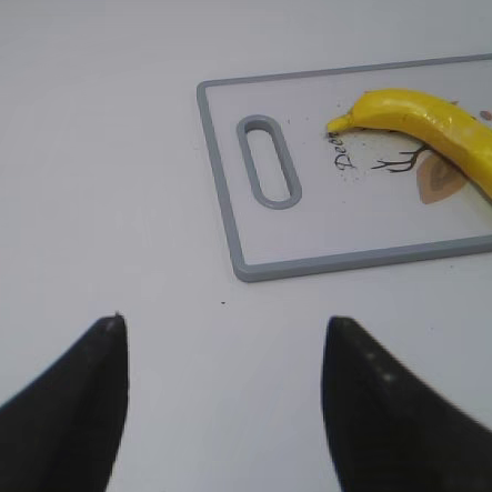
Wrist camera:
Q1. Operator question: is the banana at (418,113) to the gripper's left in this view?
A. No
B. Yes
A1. A

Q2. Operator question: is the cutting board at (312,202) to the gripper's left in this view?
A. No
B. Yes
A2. A

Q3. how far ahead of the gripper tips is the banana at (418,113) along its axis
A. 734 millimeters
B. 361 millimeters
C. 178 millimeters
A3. B

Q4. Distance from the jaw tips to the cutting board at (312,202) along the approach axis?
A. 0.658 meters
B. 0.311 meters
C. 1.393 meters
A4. B

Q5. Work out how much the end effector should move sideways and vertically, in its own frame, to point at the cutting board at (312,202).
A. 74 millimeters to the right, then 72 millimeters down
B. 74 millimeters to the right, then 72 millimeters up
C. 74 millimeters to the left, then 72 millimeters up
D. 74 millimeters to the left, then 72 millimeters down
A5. A

